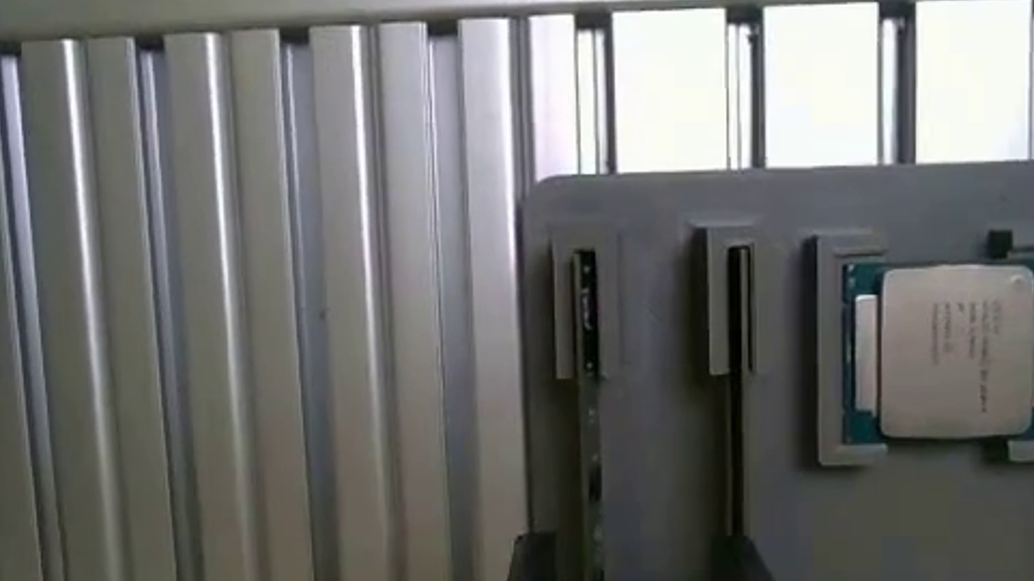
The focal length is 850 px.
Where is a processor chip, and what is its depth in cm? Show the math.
Position in the image: (955, 351)
Endpoints: (957, 265), (957, 437)
Size in pixels = 437 - 265 = 172 px
True size: about 4.2 cm
Distance = focal length * true size / size in pixels = 850 * 4.2 / 172 = 20.8 cm
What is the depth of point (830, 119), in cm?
22.2
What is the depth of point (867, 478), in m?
0.223
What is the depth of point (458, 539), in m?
0.237
